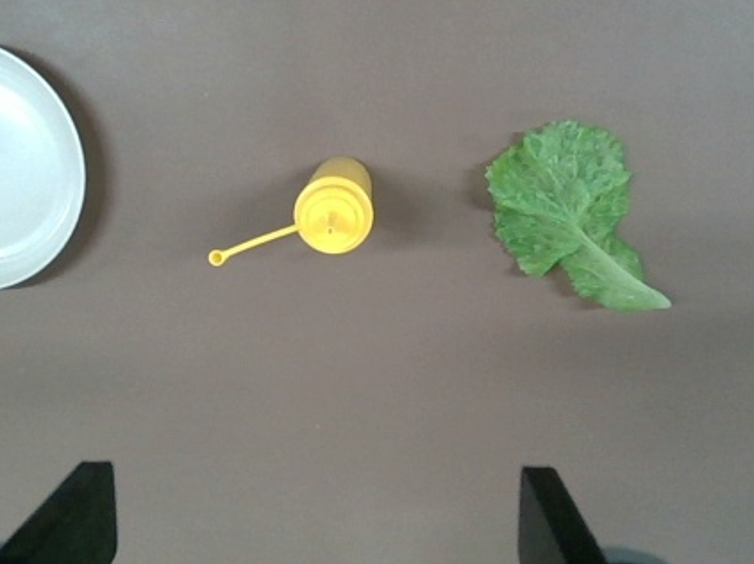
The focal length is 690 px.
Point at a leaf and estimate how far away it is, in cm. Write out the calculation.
Location: (561, 182)
Endpoints: (541, 128), (591, 298)
Size in pixels = √((591 − 541)² + (298 − 128)²) = 177 px
True size ≈ 14.0 cm
Distance = focal length × true size / size in pixels = 690 × 14.0 / 177 = 54.6 cm
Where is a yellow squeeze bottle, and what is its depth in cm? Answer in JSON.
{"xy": [335, 202], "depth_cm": 40.7}
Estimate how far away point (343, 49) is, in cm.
53.6
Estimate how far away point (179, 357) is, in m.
0.59
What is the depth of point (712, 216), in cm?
55.8
